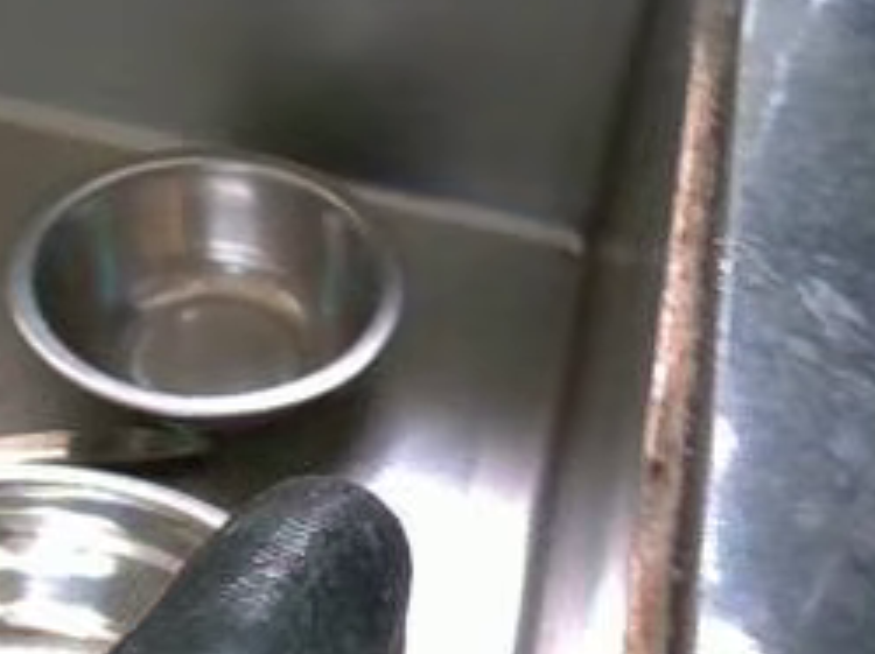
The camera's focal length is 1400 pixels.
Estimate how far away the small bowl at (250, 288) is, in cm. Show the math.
True size ≈ 11.9 cm
Endpoints: (8, 288), (400, 288)
Apparent size = 400 - 8 = 392 px
Depth = focal length · true size / apparent size = 1400 · 11.9 / 392 = 42.5 cm
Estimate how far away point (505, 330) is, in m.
0.483
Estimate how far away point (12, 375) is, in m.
0.437
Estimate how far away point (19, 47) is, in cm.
49.5
